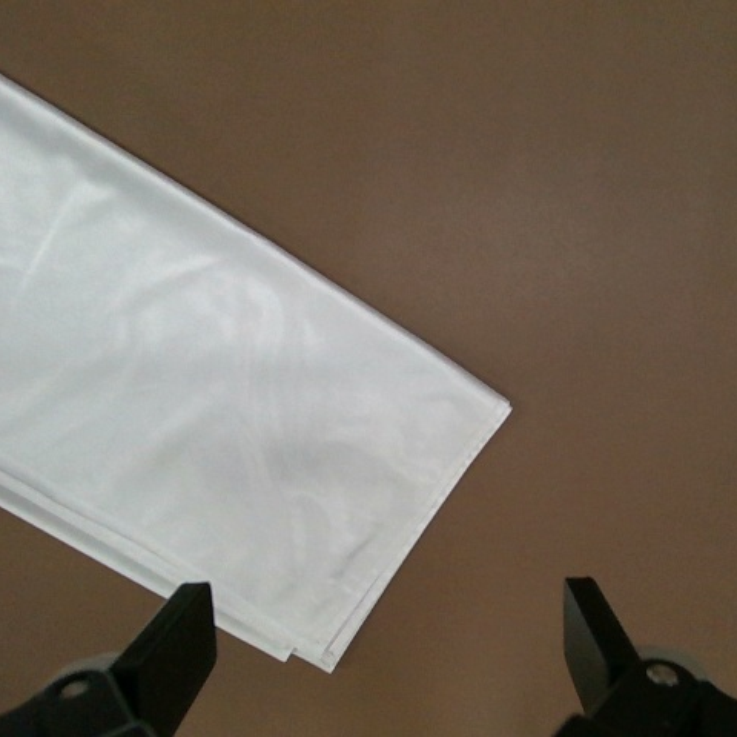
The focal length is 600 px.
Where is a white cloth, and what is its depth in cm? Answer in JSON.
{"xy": [158, 390], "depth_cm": 56.6}
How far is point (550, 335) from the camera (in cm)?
57.2
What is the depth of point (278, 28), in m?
0.530
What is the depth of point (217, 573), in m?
0.586
